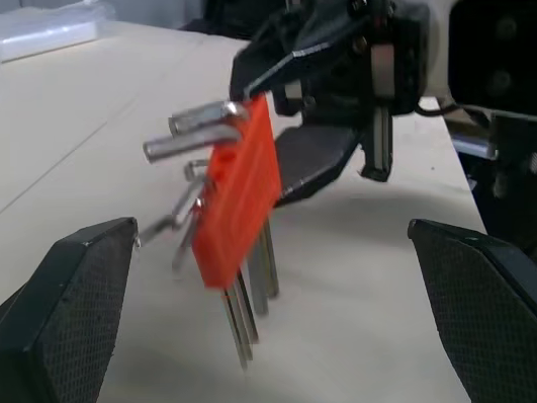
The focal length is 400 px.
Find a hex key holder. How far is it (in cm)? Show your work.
Location: (240, 193)
Opposite edges: (220, 287), (264, 95)
Size in the image = sqrt((264 - 220)**2 + (287 - 95)**2) = 197 px
True size ~ 5.0 cm
Depth = focal length * true size / size in the image = 400 * 5.0 / 197 = 10.2 cm
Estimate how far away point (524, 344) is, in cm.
6.2
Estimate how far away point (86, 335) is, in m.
0.070
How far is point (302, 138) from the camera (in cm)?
16.5
